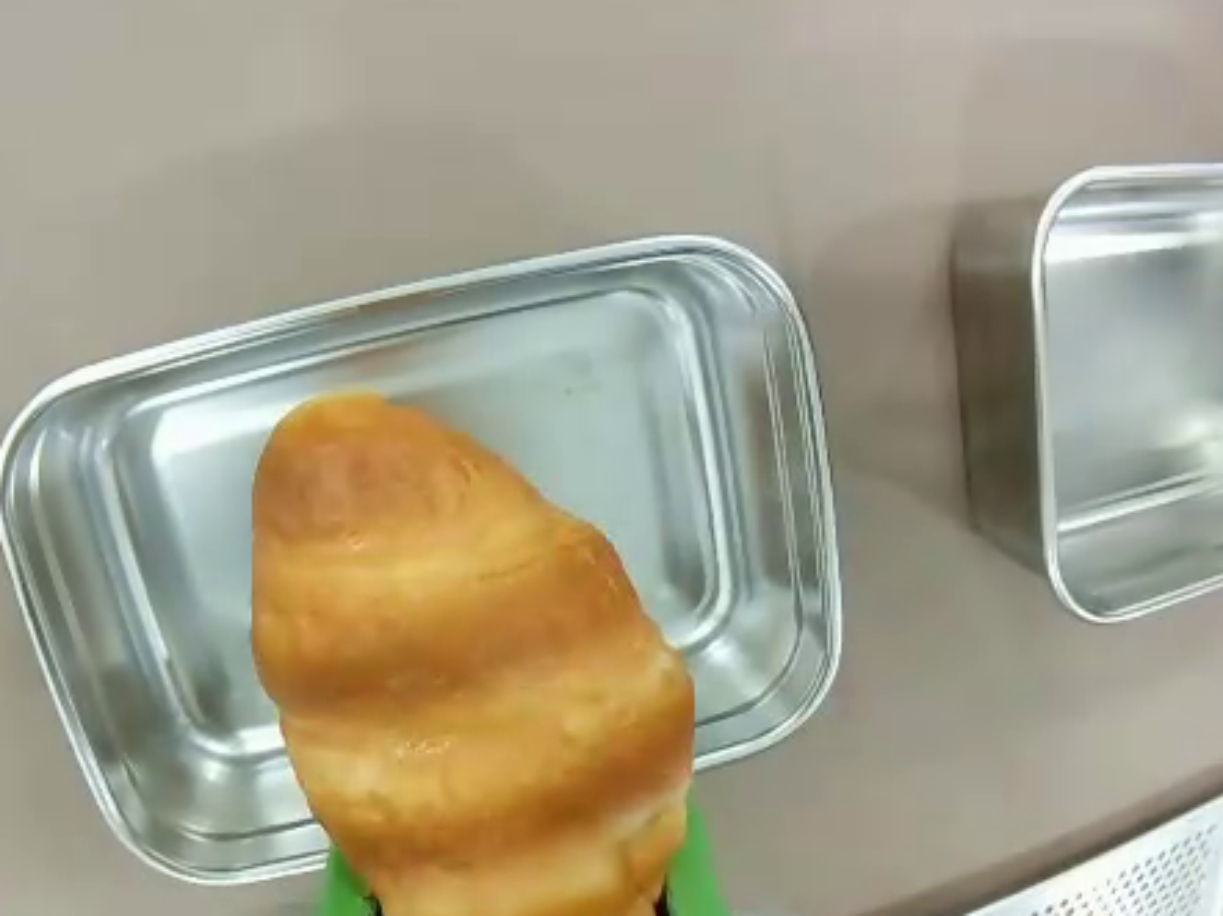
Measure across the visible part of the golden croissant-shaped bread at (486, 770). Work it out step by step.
Real size ≈ 4.6 cm
Opposite edges: (328, 827), (691, 698)
Size in pixels = √((691 − 328)² + (827 − 698)²) = 385 px
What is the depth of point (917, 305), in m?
0.28
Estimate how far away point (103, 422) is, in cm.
23.5
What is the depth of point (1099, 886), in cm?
35.9
